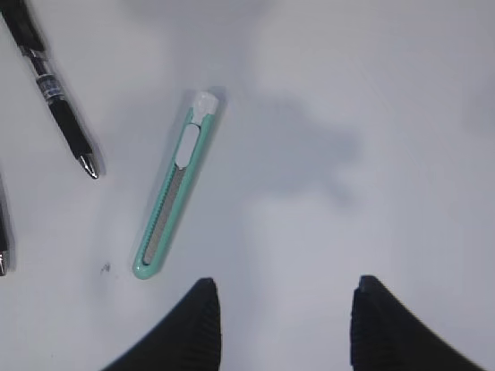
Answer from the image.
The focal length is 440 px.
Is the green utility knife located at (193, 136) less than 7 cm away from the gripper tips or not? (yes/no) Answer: no
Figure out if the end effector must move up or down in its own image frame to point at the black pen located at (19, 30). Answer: up
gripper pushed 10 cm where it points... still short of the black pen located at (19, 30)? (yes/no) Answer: yes
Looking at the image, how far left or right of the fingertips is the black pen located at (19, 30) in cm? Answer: 16 left
